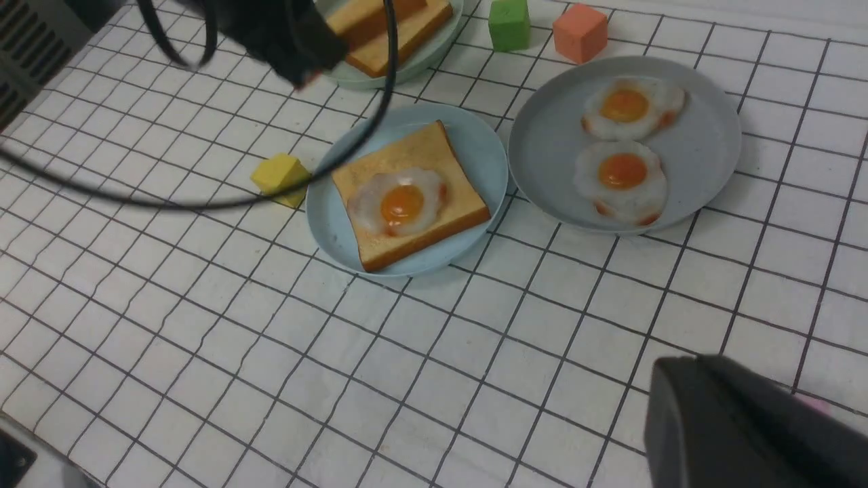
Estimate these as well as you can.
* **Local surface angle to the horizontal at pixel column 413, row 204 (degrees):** 8°
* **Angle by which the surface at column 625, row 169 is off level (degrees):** 2°
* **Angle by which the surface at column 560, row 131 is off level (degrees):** 3°
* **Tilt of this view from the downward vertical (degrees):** 35°
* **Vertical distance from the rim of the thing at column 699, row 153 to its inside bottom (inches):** 0.6 inches
